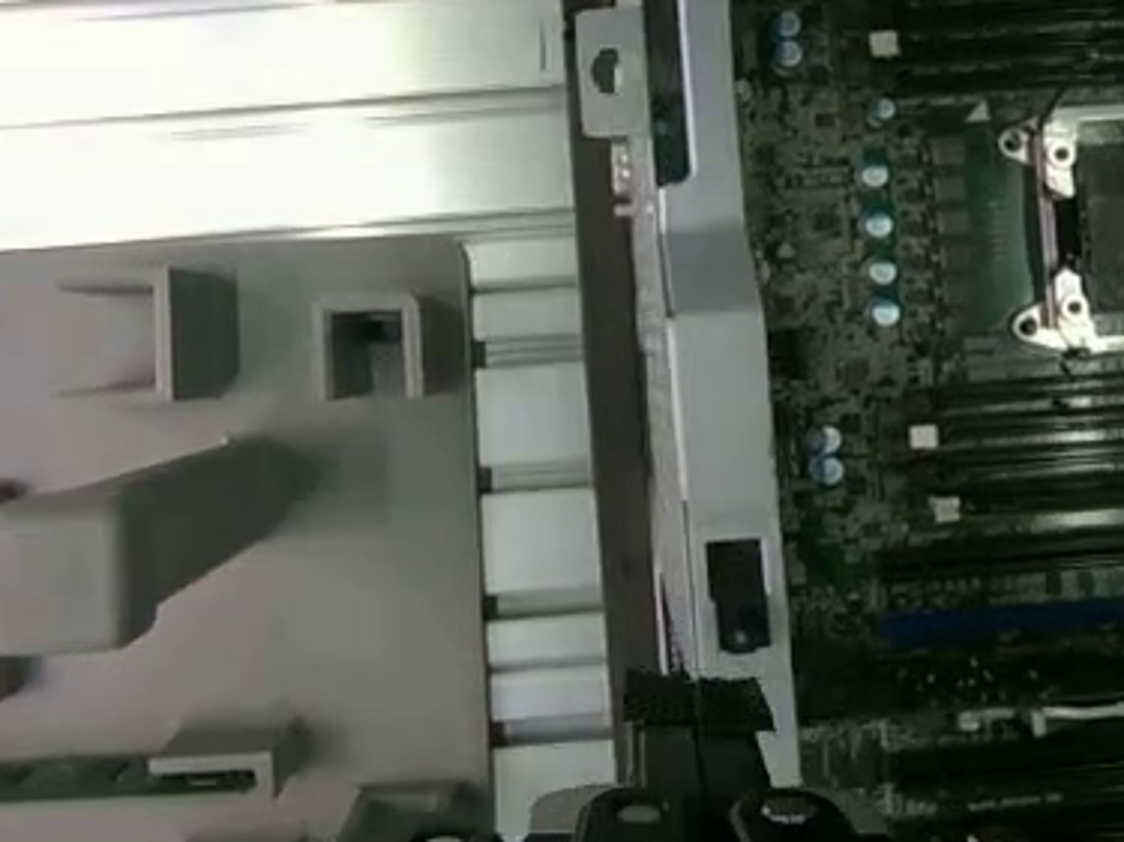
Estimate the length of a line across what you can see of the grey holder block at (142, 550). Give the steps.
Physical size ≈ 2.8 cm
Edges: (122, 477), (158, 607)
Size in the image = √((158 − 122)² + (607 − 477)²) = 135 px
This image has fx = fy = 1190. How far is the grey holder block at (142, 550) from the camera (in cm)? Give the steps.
Depth = focal length × physical size ÷ size in the image = 1190 × 2.8 ÷ 135 = 24.7 cm
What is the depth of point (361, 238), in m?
0.370
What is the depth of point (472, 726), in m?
0.364
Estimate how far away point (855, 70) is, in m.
0.360
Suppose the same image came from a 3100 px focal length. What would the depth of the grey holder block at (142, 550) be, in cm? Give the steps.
Depth = focal length × physical size ÷ size in the image = 3100 × 2.8 ÷ 135 = 64.3 cm
